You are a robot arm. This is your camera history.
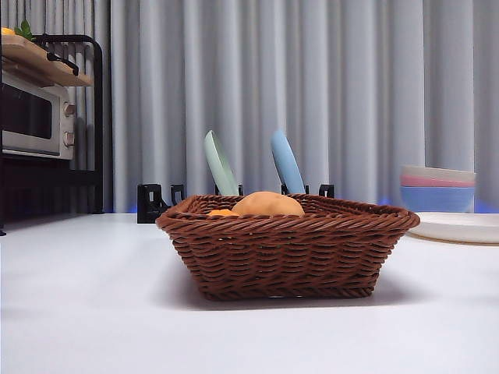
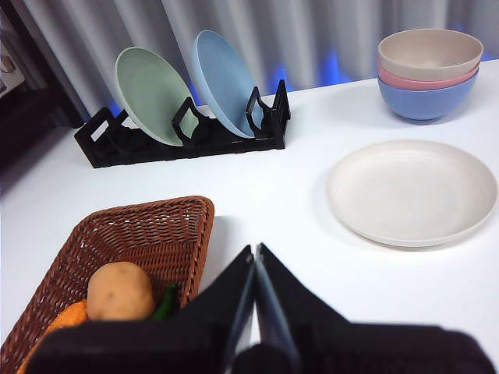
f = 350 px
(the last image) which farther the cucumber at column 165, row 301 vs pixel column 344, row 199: pixel column 344, row 199
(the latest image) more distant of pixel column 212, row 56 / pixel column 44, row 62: pixel column 44, row 62
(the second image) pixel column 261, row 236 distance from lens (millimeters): 470
